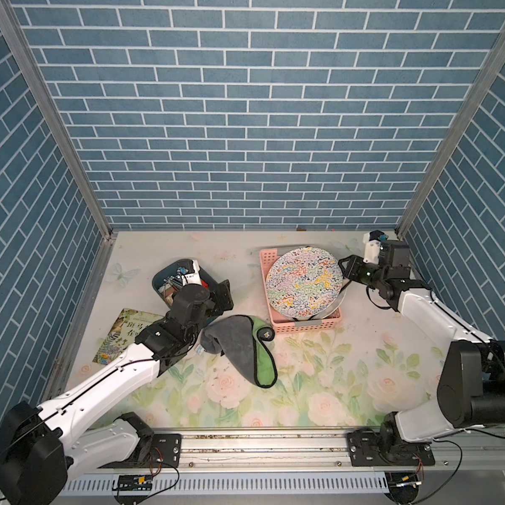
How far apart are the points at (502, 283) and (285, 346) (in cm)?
58.8
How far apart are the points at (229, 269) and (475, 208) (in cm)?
77.5
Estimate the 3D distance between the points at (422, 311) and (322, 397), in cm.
39.9
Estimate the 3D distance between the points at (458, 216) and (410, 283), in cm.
45.5
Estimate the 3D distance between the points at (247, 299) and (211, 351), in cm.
21.9
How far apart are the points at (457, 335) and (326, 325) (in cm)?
45.8
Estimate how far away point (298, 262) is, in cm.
104.3
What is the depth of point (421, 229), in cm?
115.4
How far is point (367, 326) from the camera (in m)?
0.980
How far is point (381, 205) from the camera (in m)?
1.184
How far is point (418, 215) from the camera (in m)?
1.176
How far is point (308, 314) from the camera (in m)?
0.922
